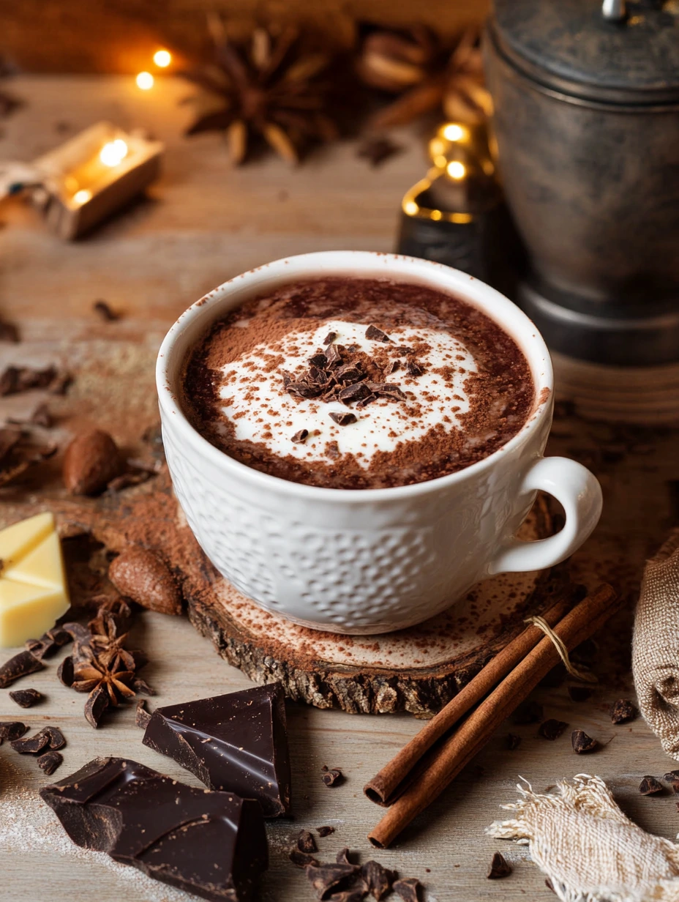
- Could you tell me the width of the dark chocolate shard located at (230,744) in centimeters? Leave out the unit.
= 3.6
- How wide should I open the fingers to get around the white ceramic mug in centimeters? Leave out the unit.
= 10.4
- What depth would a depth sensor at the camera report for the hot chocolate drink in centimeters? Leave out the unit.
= 36.9
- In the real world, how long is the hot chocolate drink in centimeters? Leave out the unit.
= 8.6
